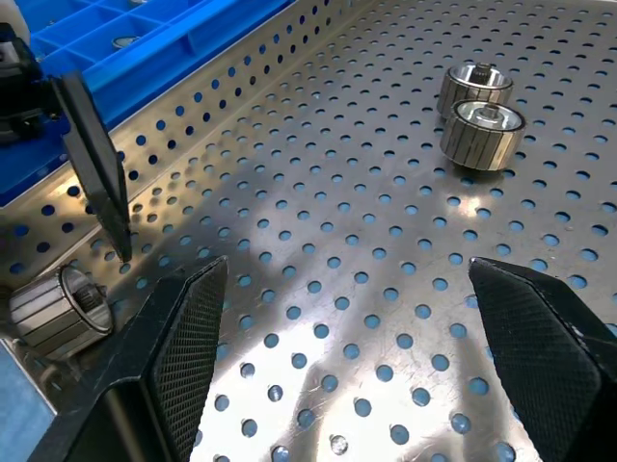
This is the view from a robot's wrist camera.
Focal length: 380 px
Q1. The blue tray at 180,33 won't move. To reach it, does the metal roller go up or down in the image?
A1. up

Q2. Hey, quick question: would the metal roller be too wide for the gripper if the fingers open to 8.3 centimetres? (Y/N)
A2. N

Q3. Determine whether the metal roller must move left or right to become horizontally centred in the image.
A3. left

